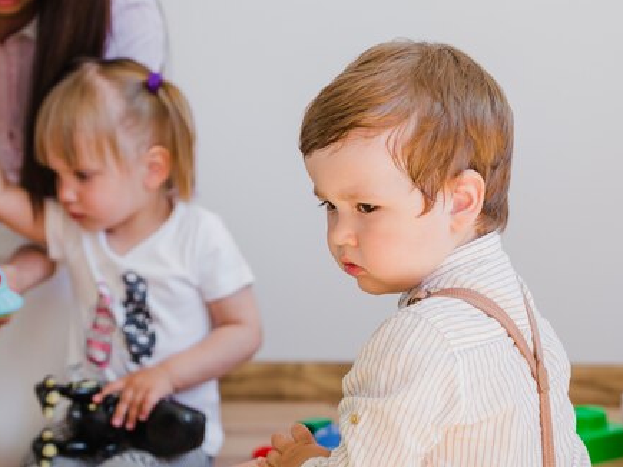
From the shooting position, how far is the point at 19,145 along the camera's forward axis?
170cm

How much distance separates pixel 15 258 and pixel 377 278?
765mm

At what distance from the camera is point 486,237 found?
106 cm

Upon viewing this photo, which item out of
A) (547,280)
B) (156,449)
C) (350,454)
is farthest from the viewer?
(547,280)

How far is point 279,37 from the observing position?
6.21ft

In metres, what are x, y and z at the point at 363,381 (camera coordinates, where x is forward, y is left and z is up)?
(1.00, -0.04, -0.12)

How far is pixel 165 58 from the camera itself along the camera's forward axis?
5.63 feet

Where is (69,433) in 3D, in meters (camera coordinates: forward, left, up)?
(1.51, 0.30, -0.25)

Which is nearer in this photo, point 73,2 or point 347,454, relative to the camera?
point 347,454

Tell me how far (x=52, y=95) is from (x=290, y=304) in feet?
1.99

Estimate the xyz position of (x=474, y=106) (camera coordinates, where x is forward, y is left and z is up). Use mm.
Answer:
(1035, -139, 108)

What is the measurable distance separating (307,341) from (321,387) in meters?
0.08

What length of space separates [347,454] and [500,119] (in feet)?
1.04

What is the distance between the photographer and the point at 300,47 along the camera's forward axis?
1.89 metres

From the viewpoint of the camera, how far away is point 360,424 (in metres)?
0.98

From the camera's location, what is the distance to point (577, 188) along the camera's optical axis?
188 cm

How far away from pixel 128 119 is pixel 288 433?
0.54 meters

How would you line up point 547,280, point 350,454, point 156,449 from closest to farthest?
point 350,454
point 156,449
point 547,280

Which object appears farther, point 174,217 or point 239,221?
point 239,221

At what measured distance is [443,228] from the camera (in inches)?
41.1

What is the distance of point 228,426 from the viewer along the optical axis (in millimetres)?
1886

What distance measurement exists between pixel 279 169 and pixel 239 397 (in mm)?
395

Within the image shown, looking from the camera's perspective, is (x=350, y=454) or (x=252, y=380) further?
(x=252, y=380)
